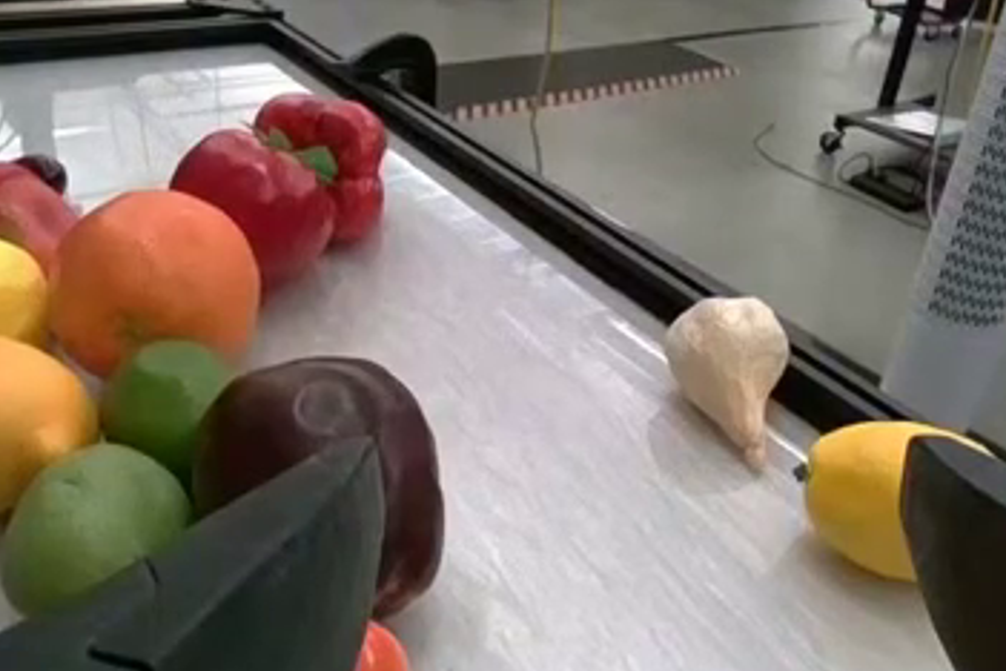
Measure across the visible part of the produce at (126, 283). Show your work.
Real span ≈ 7.0 cm
Endpoints: (51, 295), (255, 263)
Span in pixels = sqrt((255 - 51)^2 + (295 - 263)^2) = 206 px
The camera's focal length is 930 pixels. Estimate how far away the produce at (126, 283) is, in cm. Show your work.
Distance from the camera = focal length * real span / span in pixels = 930 * 7.0 / 206 = 31.6 cm
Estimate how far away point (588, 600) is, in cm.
29.1
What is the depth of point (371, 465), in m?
0.102
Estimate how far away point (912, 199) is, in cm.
293.4
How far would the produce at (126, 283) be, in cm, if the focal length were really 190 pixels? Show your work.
Distance from the camera = focal length * real span / span in pixels = 190 * 7.0 / 206 = 6.5 cm
